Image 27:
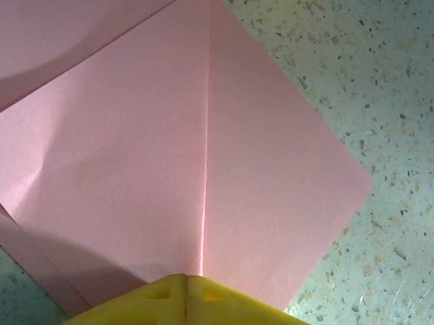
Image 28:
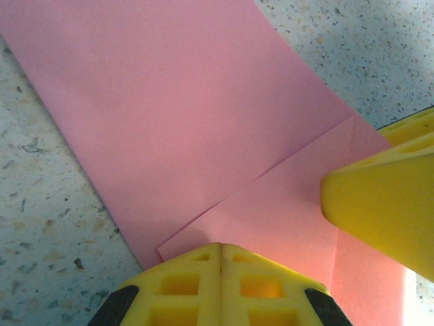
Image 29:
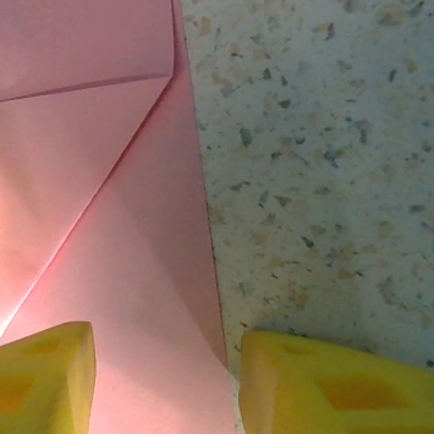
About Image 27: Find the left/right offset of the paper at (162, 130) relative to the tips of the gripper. 0.7 centimetres left
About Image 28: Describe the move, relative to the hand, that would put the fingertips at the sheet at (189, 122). 1.2 centimetres left / 4.1 centimetres up / 2.8 centimetres forward
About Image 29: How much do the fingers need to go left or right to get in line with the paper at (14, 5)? 3.4 centimetres left
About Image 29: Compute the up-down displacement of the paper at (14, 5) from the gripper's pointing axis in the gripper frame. 5.8 centimetres up
